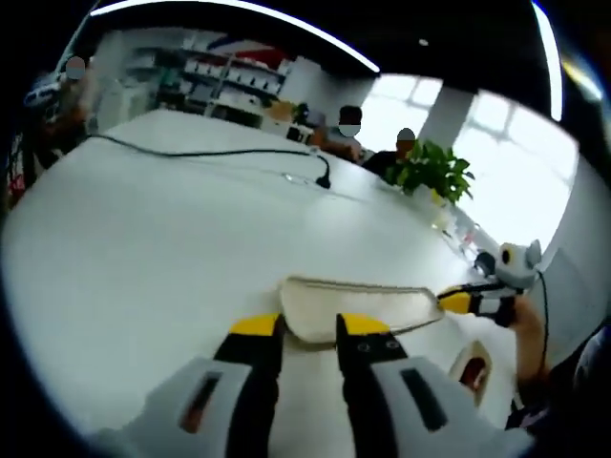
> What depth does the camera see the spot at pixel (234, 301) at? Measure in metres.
~0.119 m.
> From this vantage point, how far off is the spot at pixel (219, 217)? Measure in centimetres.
~18.7 cm.
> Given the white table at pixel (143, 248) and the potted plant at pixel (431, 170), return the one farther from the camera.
The potted plant.
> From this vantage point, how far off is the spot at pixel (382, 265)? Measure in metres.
~0.258 m.
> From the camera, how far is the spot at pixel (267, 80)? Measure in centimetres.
~341.4 cm.
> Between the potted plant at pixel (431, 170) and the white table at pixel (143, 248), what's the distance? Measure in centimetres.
~100.9 cm.
